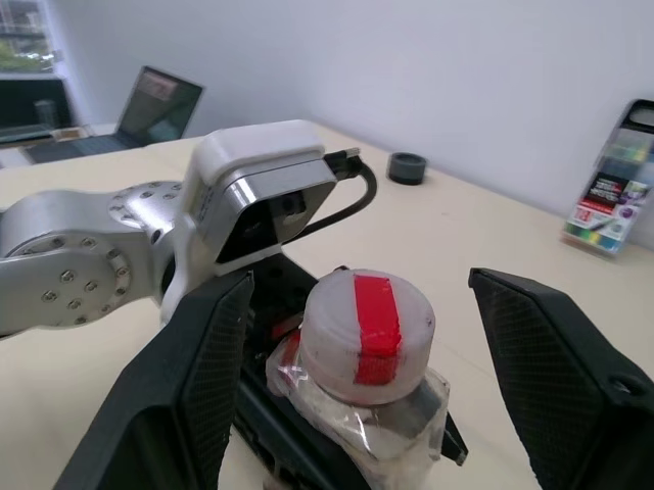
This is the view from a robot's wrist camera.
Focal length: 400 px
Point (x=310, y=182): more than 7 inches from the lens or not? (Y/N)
N
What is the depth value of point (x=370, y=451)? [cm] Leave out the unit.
10.9
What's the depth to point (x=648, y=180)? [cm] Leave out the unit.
51.4
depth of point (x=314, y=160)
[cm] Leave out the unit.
15.3
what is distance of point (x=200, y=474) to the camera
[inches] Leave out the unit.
2.6
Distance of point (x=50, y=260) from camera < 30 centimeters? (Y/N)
Y
